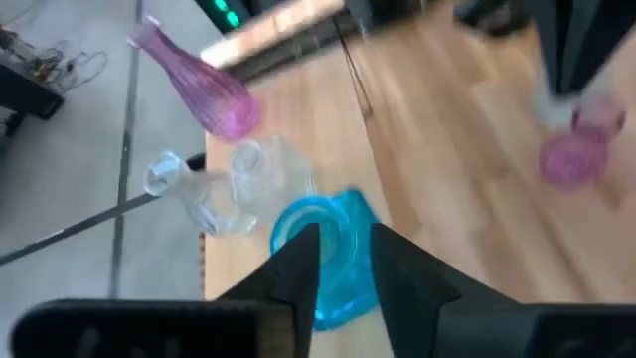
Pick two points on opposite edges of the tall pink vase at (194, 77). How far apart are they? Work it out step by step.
Real size ≈ 14.6 cm
Opposite edges: (141, 24), (249, 131)
Apparent size = sqrt((249 - 141)^2 + (131 - 24)^2) = 152 px
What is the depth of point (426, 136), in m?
0.456
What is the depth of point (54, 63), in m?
3.140
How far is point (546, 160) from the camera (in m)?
0.348
